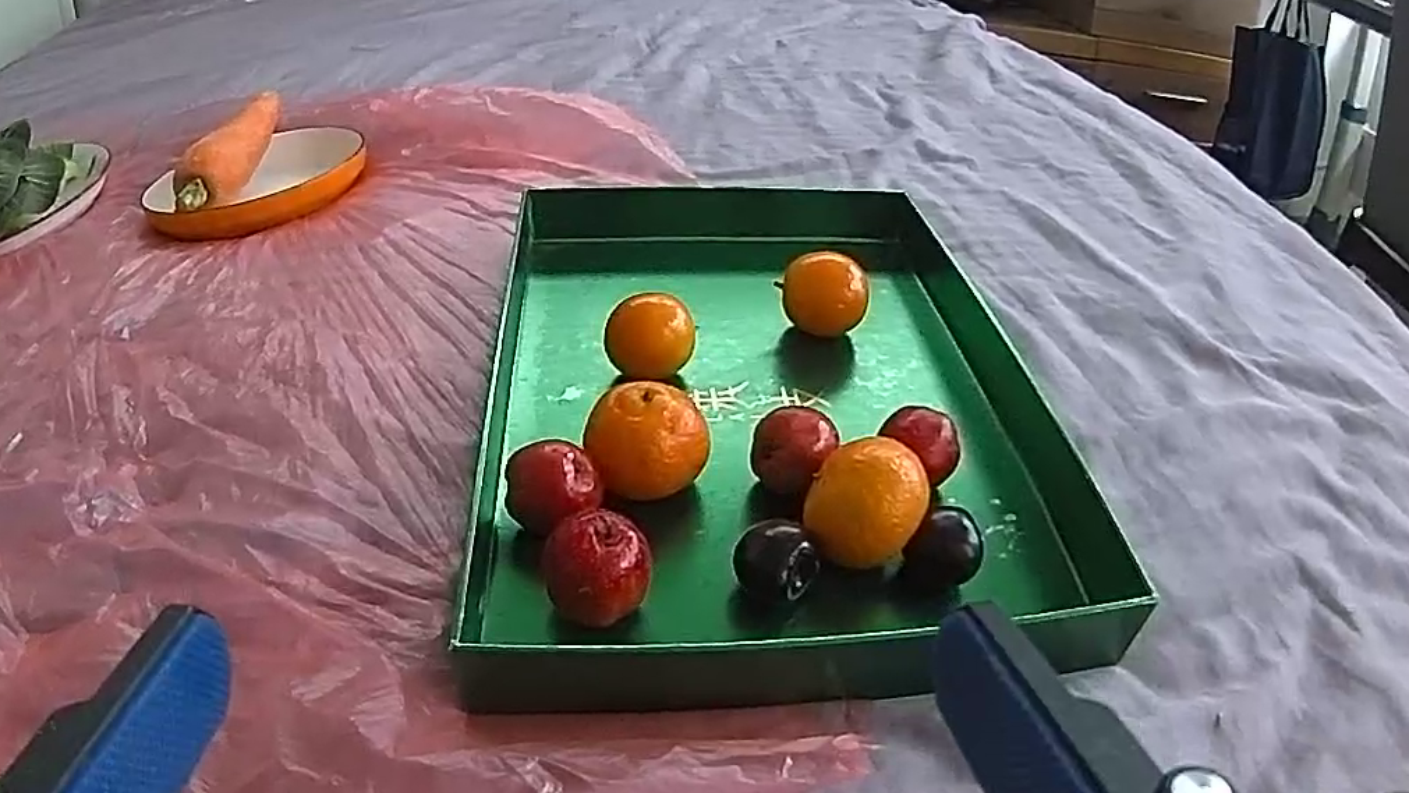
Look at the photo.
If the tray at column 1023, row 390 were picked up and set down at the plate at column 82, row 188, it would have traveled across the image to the left.
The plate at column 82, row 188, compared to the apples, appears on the left side in the image.
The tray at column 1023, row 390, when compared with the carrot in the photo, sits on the right.
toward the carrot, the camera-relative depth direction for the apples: farther
